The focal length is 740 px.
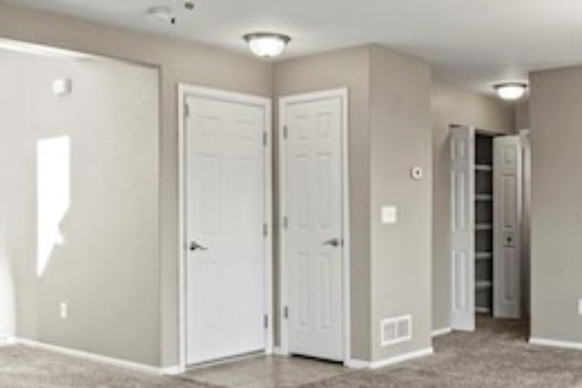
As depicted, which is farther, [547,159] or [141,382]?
[547,159]

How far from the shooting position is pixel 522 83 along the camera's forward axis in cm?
701

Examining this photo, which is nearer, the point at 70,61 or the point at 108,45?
the point at 108,45

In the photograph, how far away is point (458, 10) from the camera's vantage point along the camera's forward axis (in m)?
4.59

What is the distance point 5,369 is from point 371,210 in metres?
2.95

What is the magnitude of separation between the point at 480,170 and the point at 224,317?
11.4 feet

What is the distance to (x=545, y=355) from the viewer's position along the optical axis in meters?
5.76

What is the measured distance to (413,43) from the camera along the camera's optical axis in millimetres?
5544

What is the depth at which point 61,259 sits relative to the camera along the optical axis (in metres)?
6.26

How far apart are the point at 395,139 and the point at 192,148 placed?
157cm

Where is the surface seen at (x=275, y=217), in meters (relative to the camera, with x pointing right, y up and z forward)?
(-0.11, -0.20, 6.16)

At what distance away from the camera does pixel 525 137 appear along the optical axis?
7.91 meters

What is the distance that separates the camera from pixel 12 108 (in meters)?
6.86

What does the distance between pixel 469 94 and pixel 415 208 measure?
85.3 inches

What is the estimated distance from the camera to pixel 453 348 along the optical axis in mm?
6131

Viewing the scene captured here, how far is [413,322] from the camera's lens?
591cm

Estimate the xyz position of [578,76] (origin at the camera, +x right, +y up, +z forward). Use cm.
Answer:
(246, 100, 613)

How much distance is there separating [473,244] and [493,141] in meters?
1.28

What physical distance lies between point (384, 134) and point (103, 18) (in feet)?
7.13

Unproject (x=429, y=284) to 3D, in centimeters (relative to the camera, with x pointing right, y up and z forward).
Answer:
(117, -76, 609)

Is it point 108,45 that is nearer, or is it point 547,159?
point 108,45
